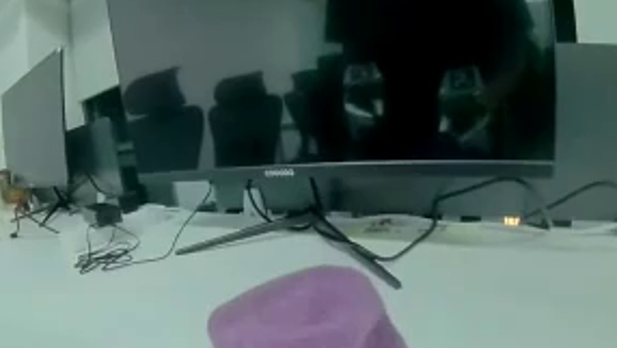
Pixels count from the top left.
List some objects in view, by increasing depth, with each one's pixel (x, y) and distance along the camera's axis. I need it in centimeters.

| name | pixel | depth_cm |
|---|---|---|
| black cable | [113, 253] | 48.2 |
| black computer monitor | [33, 106] | 76.4 |
| black computer monitor | [91, 145] | 78.9 |

